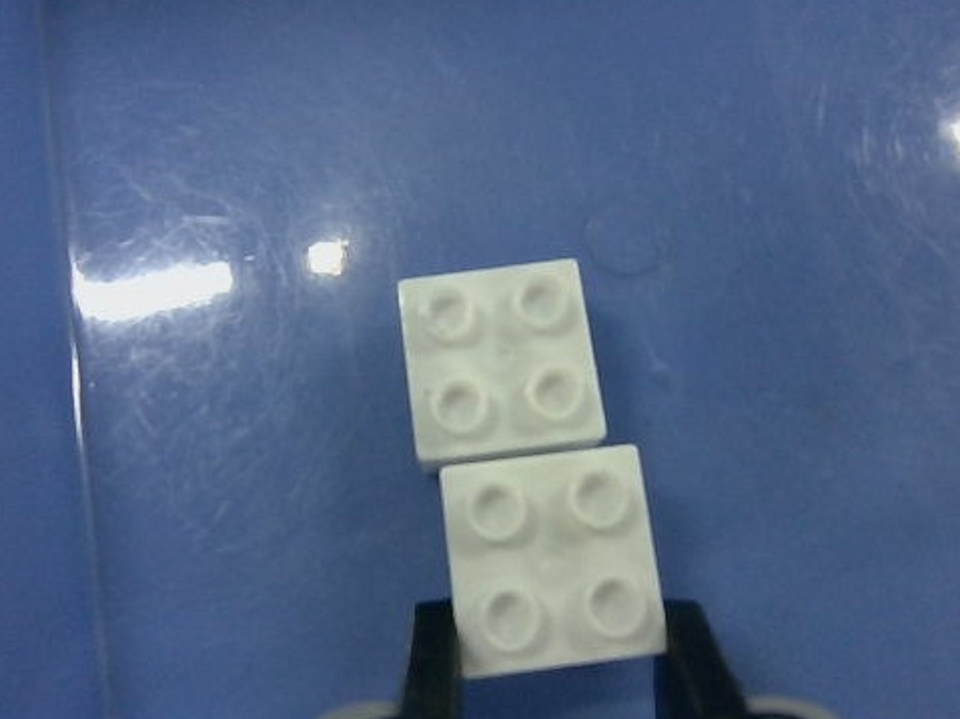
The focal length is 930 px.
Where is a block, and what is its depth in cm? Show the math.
Location: (554, 573)
Opposite edges: (538, 456), (565, 664)
Apparent size = sqrt((565 - 538)^2 + (664 - 456)^2) = 210 px
Physical size ≈ 3.1 cm
Depth = focal length * physical size / apparent size = 930 * 3.1 / 210 = 13.7 cm
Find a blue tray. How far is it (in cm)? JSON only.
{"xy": [790, 85], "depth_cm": 19.3}
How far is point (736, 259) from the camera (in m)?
0.182
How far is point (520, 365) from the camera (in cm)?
15.5
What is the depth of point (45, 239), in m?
0.179
